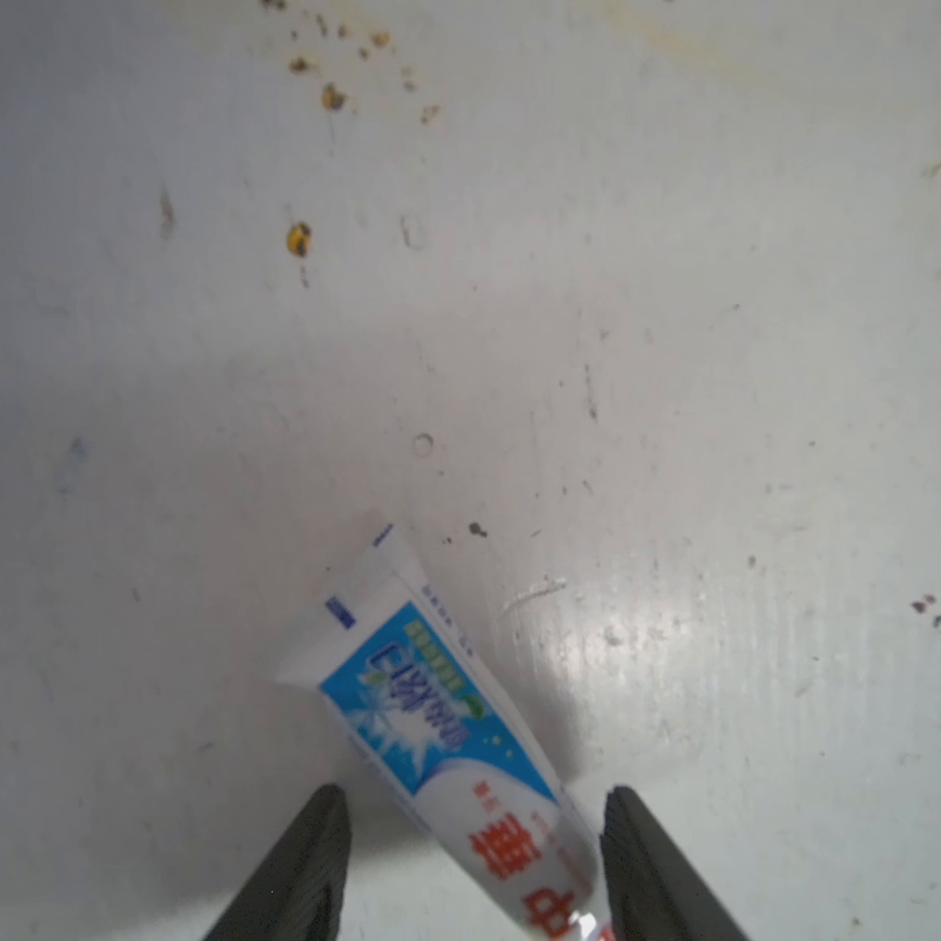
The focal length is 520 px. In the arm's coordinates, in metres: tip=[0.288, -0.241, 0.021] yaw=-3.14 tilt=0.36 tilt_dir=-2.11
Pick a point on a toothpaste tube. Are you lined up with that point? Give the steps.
Toothpaste tube: pixel (433, 723)
Going straight down, the gripper lands at: (452, 803)
Error right in the image: about -0.004 m
Error up in the image: about 0.018 m
Image right, in the arm's axes = (cos(yaw), sin(yaw)) = (cos(-3.14), sin(-3.14)) = (-1.000, -0.002)
Image up, in the arm's axes = (-sin(yaw), cos(yaw)) = (0.002, -1.000)
Move = error right * image right + error up * image up = -0.004 * (-1.000, -0.002) + 0.018 * (0.002, -1.000) = (0.004, -0.018) m
New position = tip + move = (0.288, -0.241) + (0.004, -0.018) = (0.292, -0.259) m
Length of the move = sqrt(0.004^2 + (-0.018)^2) = 0.018 m
Lined up (within 0.02 m)? 0.018 < 0.02, so yes
